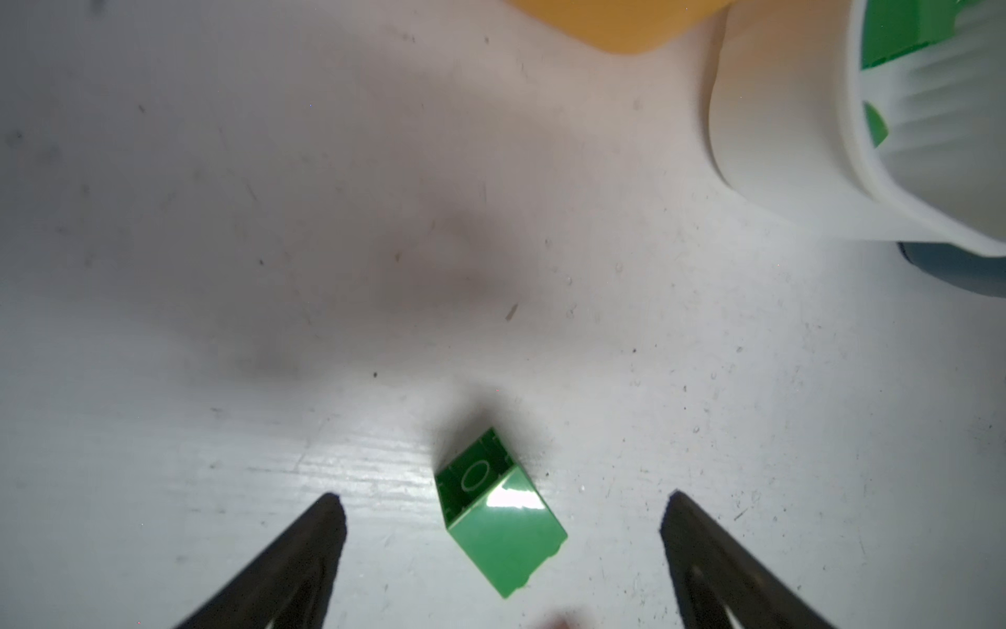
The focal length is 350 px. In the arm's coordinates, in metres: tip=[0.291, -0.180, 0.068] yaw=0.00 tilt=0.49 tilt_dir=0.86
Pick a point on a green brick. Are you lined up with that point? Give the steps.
Green brick: at (501, 522)
Where the gripper would land: (451, 421)
Gap right in the picture: about 0.011 m
Gap up in the picture: about -0.024 m
Picture right, in the arm's axes = (cos(yaw), sin(yaw)) = (cos(0.00), sin(0.00)) = (1.000, 0.000)
Picture up, in the arm's axes = (-sin(yaw), cos(yaw)) = (0.000, 1.000)
Move = gap right * picture right + gap up * picture up = 0.011 * (1.000, 0.000) + (-0.024) * (0.000, 1.000) = (0.011, -0.024) m
New position = tip + move = (0.291, -0.180) + (0.011, -0.024) = (0.302, -0.204) m
Distance to move = sqrt(0.011^2 + (-0.024)^2) = 0.026 m
Lined up (within 0.02 m)? 0.026 >= 0.02, so no
